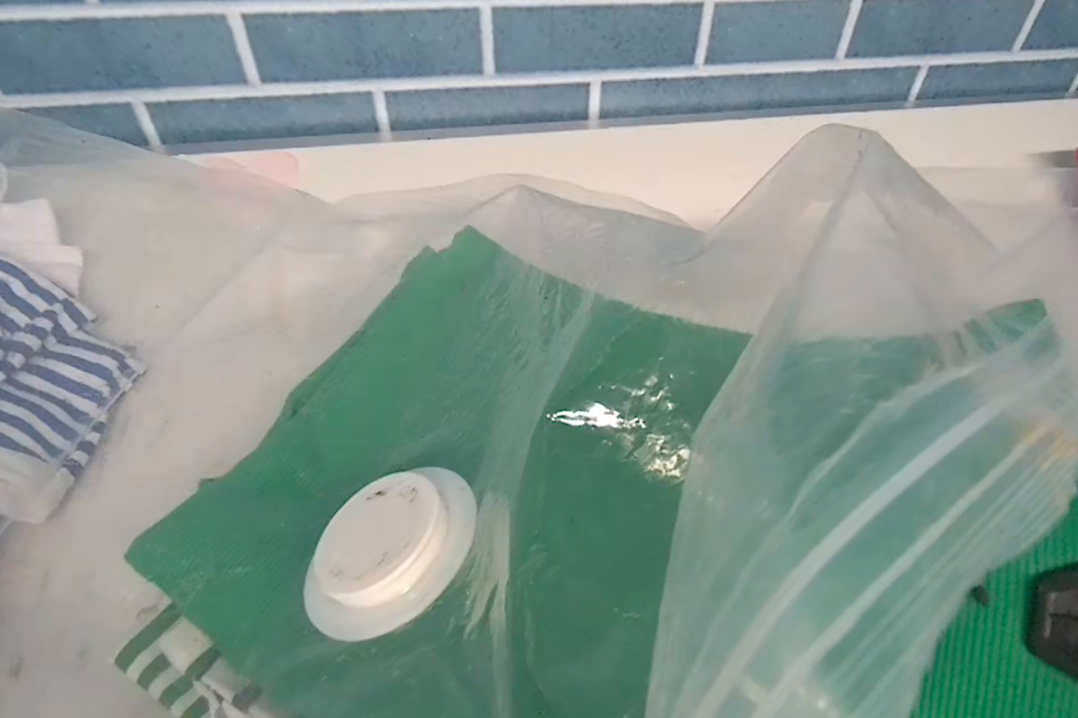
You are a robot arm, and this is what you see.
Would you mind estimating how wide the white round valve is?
1.6 in
